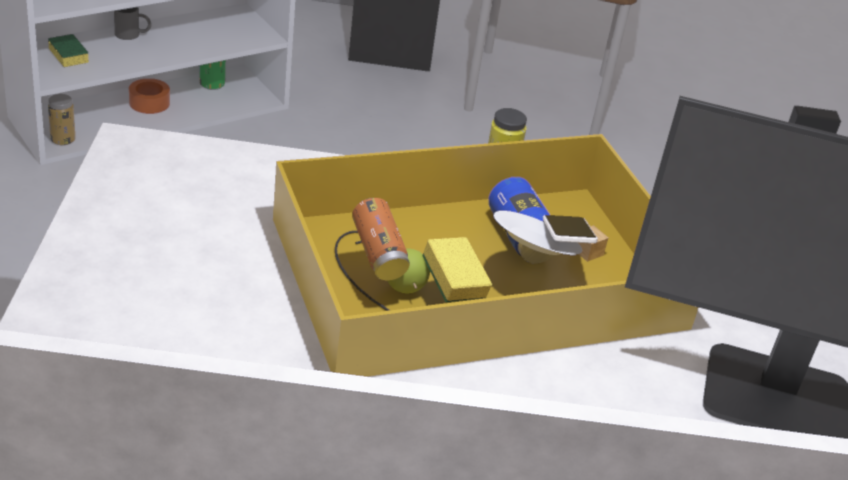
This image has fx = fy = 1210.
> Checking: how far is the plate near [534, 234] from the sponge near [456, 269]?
0.6 ft
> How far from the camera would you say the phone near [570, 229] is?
6.3 ft
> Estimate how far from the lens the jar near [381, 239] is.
6.1 ft
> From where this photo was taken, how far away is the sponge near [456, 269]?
6.1 ft
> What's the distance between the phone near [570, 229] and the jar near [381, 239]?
1.0 ft
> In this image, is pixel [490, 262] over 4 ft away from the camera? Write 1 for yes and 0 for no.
1
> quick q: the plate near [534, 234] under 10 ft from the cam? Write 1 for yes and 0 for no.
1
